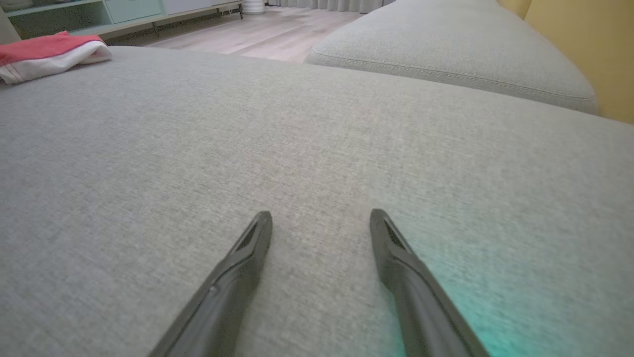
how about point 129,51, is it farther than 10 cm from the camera Yes
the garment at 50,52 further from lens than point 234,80 Yes
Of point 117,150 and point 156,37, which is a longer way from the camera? Point 156,37
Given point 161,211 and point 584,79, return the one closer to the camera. Point 161,211
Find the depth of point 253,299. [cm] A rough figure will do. Around 8 cm
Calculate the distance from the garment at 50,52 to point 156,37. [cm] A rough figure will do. Around 242 cm
